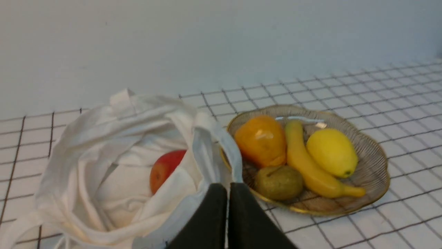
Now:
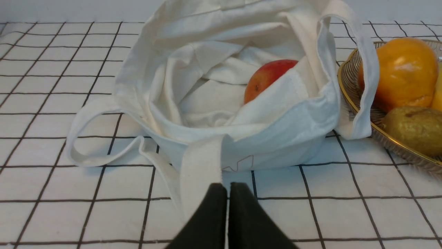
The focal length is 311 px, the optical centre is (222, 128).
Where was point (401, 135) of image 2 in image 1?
[266, 189]
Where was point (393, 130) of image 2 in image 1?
[261, 186]
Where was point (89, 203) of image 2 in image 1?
out of view
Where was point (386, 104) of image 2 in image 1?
[256, 164]
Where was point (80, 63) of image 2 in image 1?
out of view
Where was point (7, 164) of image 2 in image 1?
out of view
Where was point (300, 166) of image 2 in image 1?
hidden
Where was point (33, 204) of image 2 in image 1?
out of view
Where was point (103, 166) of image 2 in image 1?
out of view
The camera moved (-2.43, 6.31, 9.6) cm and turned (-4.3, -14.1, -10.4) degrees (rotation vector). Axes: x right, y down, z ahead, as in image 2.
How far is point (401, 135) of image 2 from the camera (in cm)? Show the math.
Match in image 1: (266, 189)
Lens distortion: small
Corrected for the turn = (266, 189) rotated by (4.3, 14.1, 10.4) degrees = (336, 183)
Parallax in x = 336 - 401 = -65 px
Pixels from centre = 336 - 222 = 114 px
Depth = (focal length * move right - pixels from centre * move ahead) / parallax = (311 * (-2.43) - 114 * 9.6) / (-65) = (-755.73 - 1094.4) / (-65) = -1850.13 / (-65) = 28.5 cm
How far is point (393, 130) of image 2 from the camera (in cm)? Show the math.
Match in image 1: (261, 186)
Lens distortion: small
Corrected for the turn = (261, 186) rotated by (4.3, 14.1, 10.4) degrees = (332, 178)
Parallax in x = 332 - 393 = -61 px
Pixels from centre = 332 - 222 = 110 px
Depth = (focal length * move right - pixels from centre * move ahead) / parallax = (311 * (-2.43) - 110 * 9.6) / (-61) = (-755.73 - 1056) / (-61) = -1811.73 / (-61) = 29.7 cm
